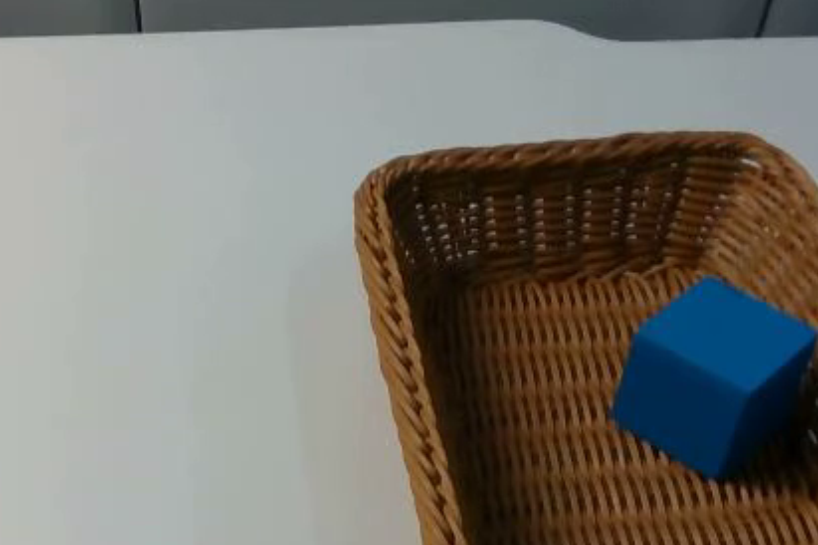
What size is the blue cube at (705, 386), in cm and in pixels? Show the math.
Physical span ≈ 6.9 cm
Edges: (670, 454), (752, 299)
Span in the image = √((752 − 670)² + (454 − 299)²) = 175 px
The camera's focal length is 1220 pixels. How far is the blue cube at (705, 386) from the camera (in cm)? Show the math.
Depth = focal length × physical span ÷ span in the image = 1220 × 6.9 ÷ 175 = 48.1 cm
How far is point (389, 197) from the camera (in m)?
0.56
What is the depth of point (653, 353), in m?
0.49
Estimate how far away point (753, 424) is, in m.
0.48
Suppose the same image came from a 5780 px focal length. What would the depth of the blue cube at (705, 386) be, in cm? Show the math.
Depth = focal length × physical span ÷ span in the image = 5780 × 6.9 ÷ 175 = 227.9 cm
